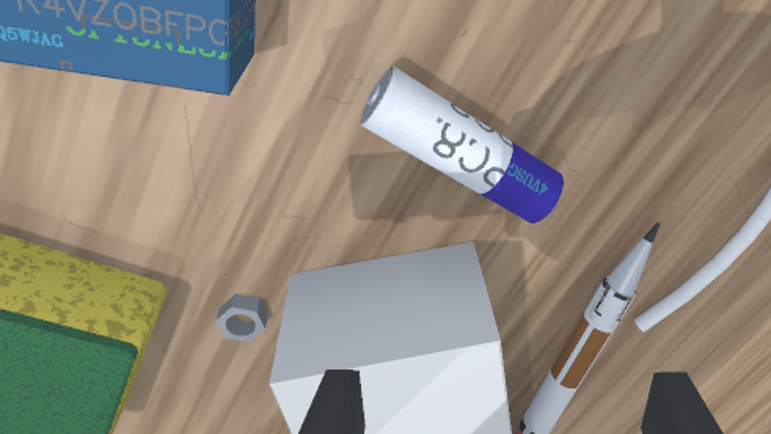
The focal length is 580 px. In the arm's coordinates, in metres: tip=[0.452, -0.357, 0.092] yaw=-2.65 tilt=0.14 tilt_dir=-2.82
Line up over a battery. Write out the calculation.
Battery: pixel (460, 147)
Where the gripper would land: (452, 189)
Offset right in the picture ≈ 0.000 m
Offset up in the picture ≈ 0.026 m
Picture right, in the arm's axes = (cos(yaw), sin(yaw)) = (cos(-2.65), sin(-2.65)) = (-0.882, -0.472)
Picture up, in the arm's axes = (-sin(yaw), cos(yaw)) = (0.472, -0.882)
Move = offset right * picture right + offset up * picture up = 0.000 * (-0.882, -0.472) + 0.026 * (0.472, -0.882) = (0.012, -0.023) m
Goal = tip + move = (0.452, -0.357) + (0.012, -0.023) = (0.464, -0.380) m
Length of the move = sqrt(0.012^2 + (-0.023)^2) = 0.026 m
Lined up before the move (within 0.02 m)? 0.026 >= 0.02, so no
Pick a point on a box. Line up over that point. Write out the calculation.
Box: pixel (412, 404)
Where the gripper would land: (452, 189)
Offset right in the picture ≈ -0.021 m
Offset up in the picture ≈ -0.047 m
Picture right, in the arm's axes = (cos(yaw), sin(yaw)) = (cos(-2.65), sin(-2.65)) = (-0.882, -0.472)
Picture up, in the arm's axes = (-sin(yaw), cos(yaw)) = (0.472, -0.882)
Move = offset right * picture right + offset up * picture up = -0.021 * (-0.882, -0.472) + (-0.047) * (0.472, -0.882) = (-0.004, 0.051) m
Goal = tip + move = (0.452, -0.357) + (-0.004, 0.051) = (0.448, -0.306) m
Length of the move = sqrt((-0.004)^2 + 0.051^2) = 0.051 m
Lined up before the move (within 0.02 m)? 0.051 >= 0.02, so no
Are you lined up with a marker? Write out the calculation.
Marker: pixel (581, 349)
Where the gripper would land: (452, 189)
Offset right in the picture ≈ 0.054 m
Offset up in the picture ≈ -0.074 m
Picture right, in the arm's axes = (cos(yaw), sin(yaw)) = (cos(-2.65), sin(-2.65)) = (-0.882, -0.472)
Picture up, in the arm's axes = (-sin(yaw), cos(yaw)) = (0.472, -0.882)
Move = offset right * picture right + offset up * picture up = 0.054 * (-0.882, -0.472) + (-0.074) * (0.472, -0.882) = (-0.083, 0.040) m
Goal = tip + move = (0.452, -0.357) + (-0.083, 0.040) = (0.369, -0.317) m
Length of the move = sqrt((-0.083)^2 + 0.040^2) = 0.092 m
Lined up (within 0.02 m)? 0.092 >= 0.02, so no
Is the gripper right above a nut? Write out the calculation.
Nut: pixel (239, 326)
Where the gripper would land: (452, 189)
Offset right in the picture ≈ -0.086 m
Offset up in the picture ≈ -0.055 m
Picture right, in the arm's axes = (cos(yaw), sin(yaw)) = (cos(-2.65), sin(-2.65)) = (-0.882, -0.472)
Picture up, in the arm's axes = (-sin(yaw), cos(yaw)) = (0.472, -0.882)
Move = offset right * picture right + offset up * picture up = -0.086 * (-0.882, -0.472) + (-0.055) * (0.472, -0.882) = (0.050, 0.089) m
Goal = tip + move = (0.452, -0.357) + (0.050, 0.089) = (0.502, -0.268) m
Length of the move = sqrt(0.050^2 + 0.089^2) = 0.102 m
Lined up (within 0.02 m)? 0.102 >= 0.02, so no
